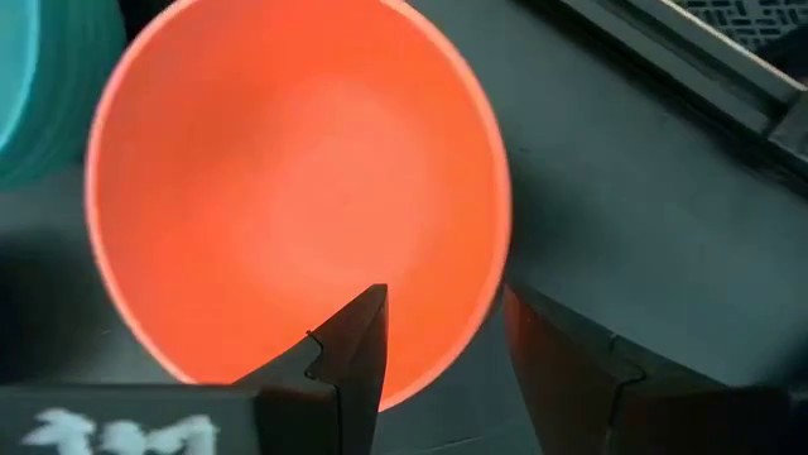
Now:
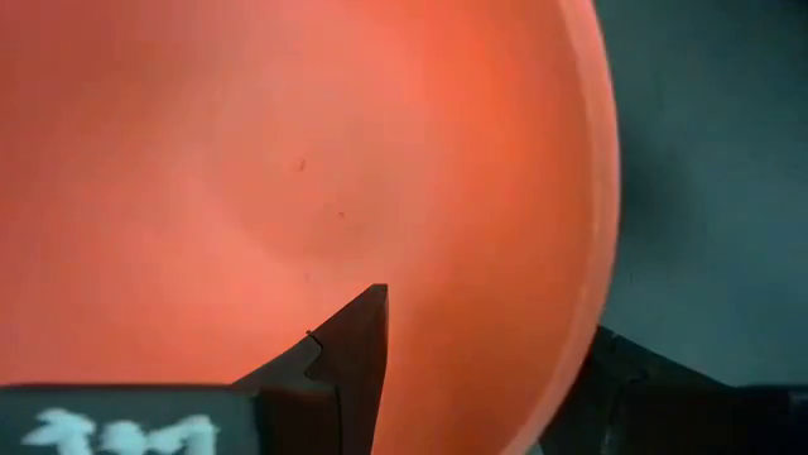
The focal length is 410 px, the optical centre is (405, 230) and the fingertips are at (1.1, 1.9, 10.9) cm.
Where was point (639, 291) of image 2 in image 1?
[573, 296]
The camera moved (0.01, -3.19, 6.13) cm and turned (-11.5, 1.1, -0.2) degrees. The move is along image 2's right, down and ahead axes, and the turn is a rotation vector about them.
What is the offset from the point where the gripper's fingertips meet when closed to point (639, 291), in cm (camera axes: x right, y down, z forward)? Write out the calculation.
Same point in image 1: (573, 296)
Lens distortion: small
Without the rotation = (573, 296) rotated by (11.5, -1.1, 0.2) degrees = (562, 214)
Parallax in x = 562 - 639 = -77 px
Pixels from centre = 562 - 405 = 157 px
Depth = (focal length * move right - pixels from centre * move ahead) / parallax = (410 * 0.01 - 157 * 6.13) / (-77) = (4.1 - 962.41) / (-77) = -958.31 / (-77) = 12.4 cm
Right of the camera = (x - centre x) * depth / focal length = (639 - 405) * 12.4 / 410 = 7.1 cm
Down from the camera = (y - centre y) * depth / focal length = (291 - 230) * 12.4 / 410 = 1.8 cm
From the fingertips = (right, down, depth) - fingertips = (7.1, 1.8, 12.4) - (1.1, 1.9, 10.9) = (6.0, -0.1, 1.5) cm
Between the fingers? no
